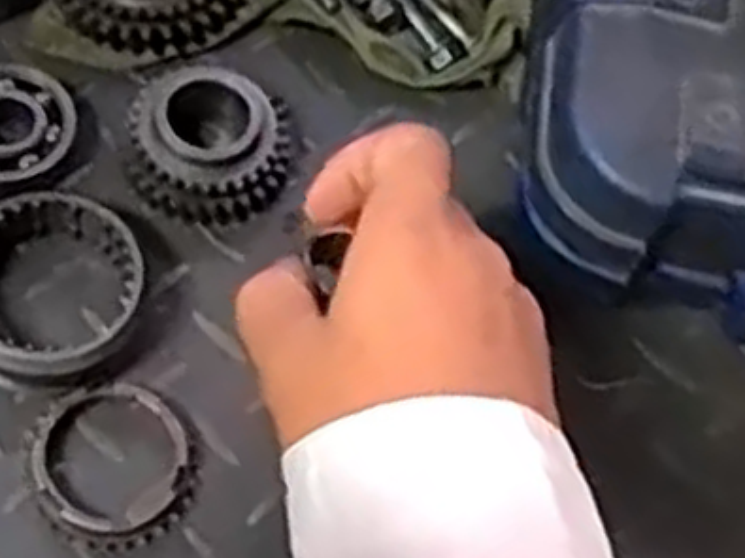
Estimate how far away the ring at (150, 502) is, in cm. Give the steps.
Edges: (26, 466), (198, 466)
Physical span ≈ 5.7 cm
Apparent span = 198 - 26 = 172 px
Focal length ≈ 1320 px
Depth = focal length · physical span / apparent span = 1320 · 5.7 / 172 = 43.7 cm
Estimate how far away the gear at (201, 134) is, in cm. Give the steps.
Edges: (124, 145), (299, 144)
Physical span ≈ 6.5 cm
Apparent span = √((299 - 124)² + (145 - 144)²) = 175 px
Depth = focal length · physical span / apparent span = 1320 · 6.5 / 175 = 49.0 cm
